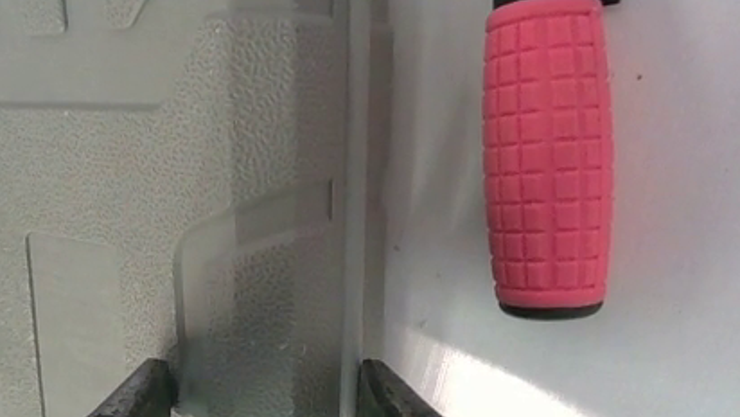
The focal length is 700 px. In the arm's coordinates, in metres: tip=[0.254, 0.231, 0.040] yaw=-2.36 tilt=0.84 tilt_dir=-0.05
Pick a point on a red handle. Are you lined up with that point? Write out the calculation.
Red handle: pixel (546, 60)
Going straight down, the gripper lands at: (266, 372)
Offset right in the image ~ 0.046 m
Offset up in the image ~ 0.063 m
Image right, in the arm's axes = (cos(yaw), sin(yaw)) = (cos(-2.36), sin(-2.36)) = (-0.710, -0.704)
Image up, in the arm's axes = (-sin(yaw), cos(yaw)) = (0.704, -0.710)
Move = offset right * image right + offset up * image up = 0.046 * (-0.710, -0.704) + 0.063 * (0.704, -0.710) = (0.012, -0.077) m
New position = tip + move = (0.254, 0.231) + (0.012, -0.077) = (0.266, 0.154) m
Distance to move = sqrt(0.012**2 + (-0.077)**2) = 0.078 m
Lined up (within 0.02 m)? 0.078 >= 0.02, so no
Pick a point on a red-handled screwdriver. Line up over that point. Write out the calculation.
Red-handled screwdriver: pixel (546, 112)
Going straight down, the gripper lands at: (266, 372)
Offset right in the image ~ 0.047 m
Offset up in the image ~ 0.055 m
Image right, in the arm's axes = (cos(yaw), sin(yaw)) = (cos(-2.36), sin(-2.36)) = (-0.710, -0.704)
Image up, in the arm's axes = (-sin(yaw), cos(yaw)) = (0.704, -0.710)
Move = offset right * image right + offset up * image up = 0.047 * (-0.710, -0.704) + 0.055 * (0.704, -0.710) = (0.005, -0.072) m
New position = tip + move = (0.254, 0.231) + (0.005, -0.072) = (0.259, 0.159) m
Distance to move = sqrt(0.005**2 + (-0.072)**2) = 0.072 m
Lined up before the move (within 0.02 m)? 0.072 >= 0.02, so no
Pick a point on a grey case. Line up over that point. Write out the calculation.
Grey case: pixel (155, 72)
Going straight down, the gripper lands at: (266, 372)
Offset right in the image ~ -0.019 m
Offset up in the image ~ 0.061 m
Image right, in the arm's axes = (cos(yaw), sin(yaw)) = (cos(-2.36), sin(-2.36)) = (-0.710, -0.704)
Image up, in the arm's axes = (-sin(yaw), cos(yaw)) = (0.704, -0.710)
Move = offset right * image right + offset up * image up = -0.019 * (-0.710, -0.704) + 0.061 * (0.704, -0.710) = (0.056, -0.030) m
New position = tip + move = (0.254, 0.231) + (0.056, -0.030) = (0.310, 0.201) m
Distance to move = sqrt(0.056**2 + (-0.030)**2) = 0.064 m
Lined up before the move (within 0.02 m)? 0.064 >= 0.02, so no
